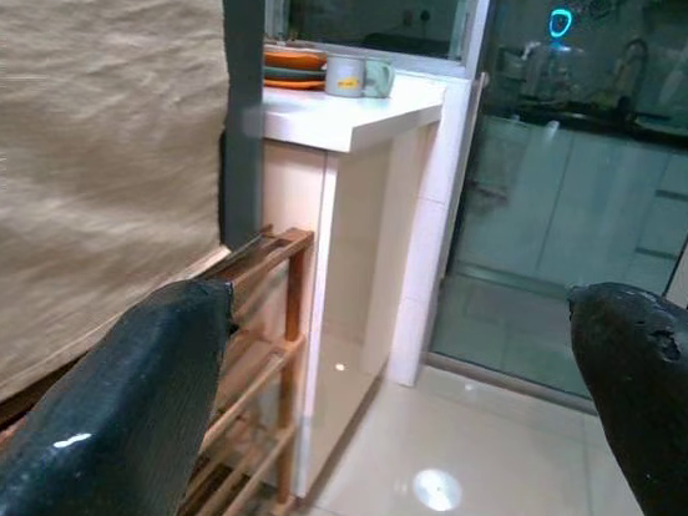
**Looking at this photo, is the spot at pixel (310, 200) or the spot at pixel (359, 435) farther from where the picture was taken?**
the spot at pixel (359, 435)

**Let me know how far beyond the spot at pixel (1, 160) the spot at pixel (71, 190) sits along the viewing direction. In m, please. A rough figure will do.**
about 0.05 m

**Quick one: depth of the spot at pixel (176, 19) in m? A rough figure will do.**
about 0.41 m

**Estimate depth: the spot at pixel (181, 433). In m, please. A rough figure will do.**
about 0.08 m

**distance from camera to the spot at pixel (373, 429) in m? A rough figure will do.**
about 1.20 m

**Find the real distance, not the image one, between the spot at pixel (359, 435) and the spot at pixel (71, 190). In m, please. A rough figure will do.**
about 0.96 m

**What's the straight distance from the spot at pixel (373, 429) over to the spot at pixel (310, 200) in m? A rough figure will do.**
about 0.67 m

